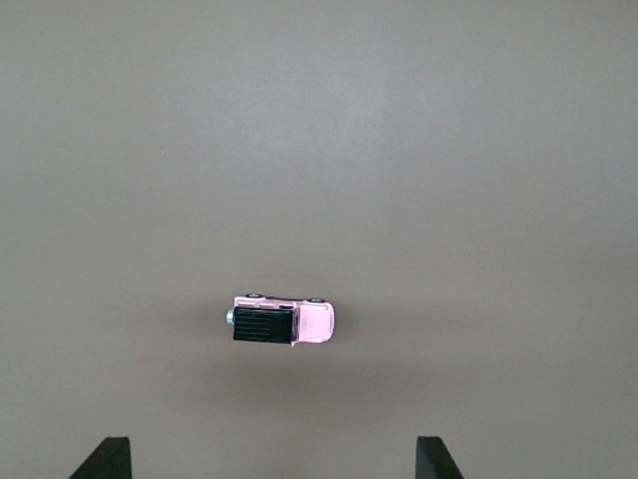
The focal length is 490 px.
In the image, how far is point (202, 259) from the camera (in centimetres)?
61.6

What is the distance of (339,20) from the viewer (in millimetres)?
581

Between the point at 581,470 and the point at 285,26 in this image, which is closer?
the point at 285,26

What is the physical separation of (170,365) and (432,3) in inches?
21.77

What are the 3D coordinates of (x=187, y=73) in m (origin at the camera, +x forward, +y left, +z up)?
(0.590, 0.160, 0.200)

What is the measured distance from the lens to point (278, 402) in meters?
0.634

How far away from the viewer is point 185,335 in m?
0.626

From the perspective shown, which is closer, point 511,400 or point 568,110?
point 568,110

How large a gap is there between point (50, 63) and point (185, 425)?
1.618ft

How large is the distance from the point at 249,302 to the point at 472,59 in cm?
39.2

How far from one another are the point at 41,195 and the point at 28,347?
205 millimetres

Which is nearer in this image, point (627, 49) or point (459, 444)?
point (627, 49)

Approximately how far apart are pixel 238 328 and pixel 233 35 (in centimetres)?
34.9

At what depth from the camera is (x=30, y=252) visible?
24.26 inches

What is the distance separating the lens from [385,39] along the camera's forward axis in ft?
1.913

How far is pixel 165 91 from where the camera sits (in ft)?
1.943

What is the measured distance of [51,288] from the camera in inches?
24.45

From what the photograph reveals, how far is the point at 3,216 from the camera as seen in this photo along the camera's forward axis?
612 mm

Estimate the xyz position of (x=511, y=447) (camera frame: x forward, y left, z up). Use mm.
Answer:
(635, -255, -277)

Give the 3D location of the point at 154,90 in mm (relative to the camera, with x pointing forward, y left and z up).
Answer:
(592, 201, 181)

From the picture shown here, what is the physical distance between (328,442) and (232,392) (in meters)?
0.146
